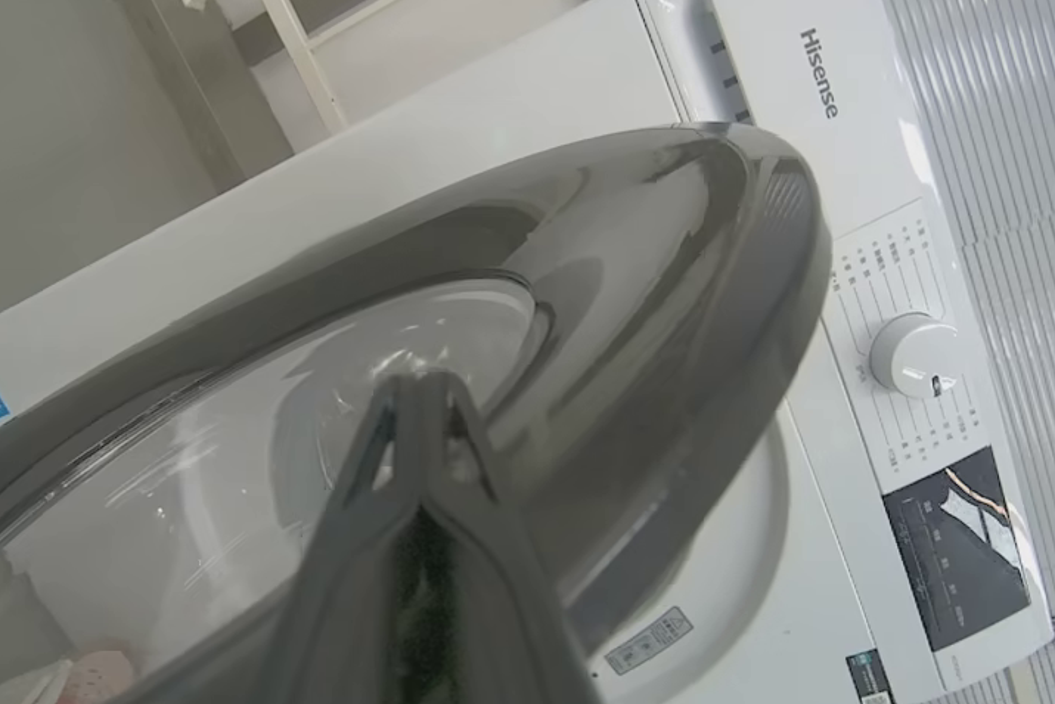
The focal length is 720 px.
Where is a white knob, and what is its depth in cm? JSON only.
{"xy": [915, 346], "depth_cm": 45.4}
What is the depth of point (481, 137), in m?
0.436
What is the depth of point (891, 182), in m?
0.438
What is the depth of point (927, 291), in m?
0.448
